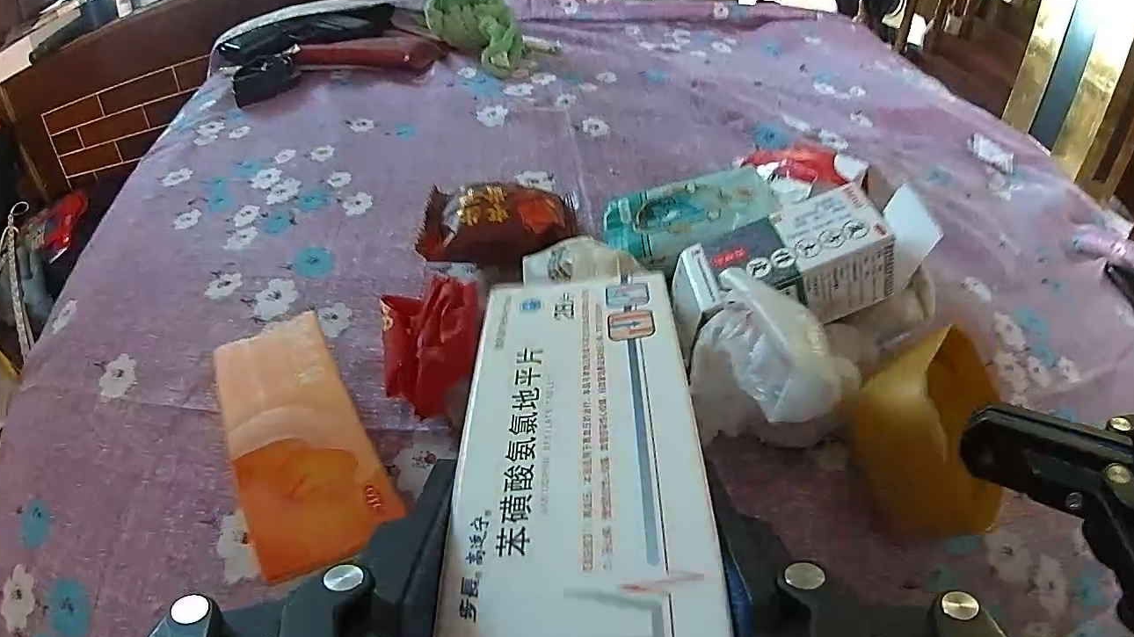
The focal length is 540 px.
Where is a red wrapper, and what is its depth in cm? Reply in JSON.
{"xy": [433, 332], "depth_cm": 15.9}
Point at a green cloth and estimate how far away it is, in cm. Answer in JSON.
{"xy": [468, 11], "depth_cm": 43.4}
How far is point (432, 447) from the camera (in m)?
0.179
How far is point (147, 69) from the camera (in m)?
0.613
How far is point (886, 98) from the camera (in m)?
0.441
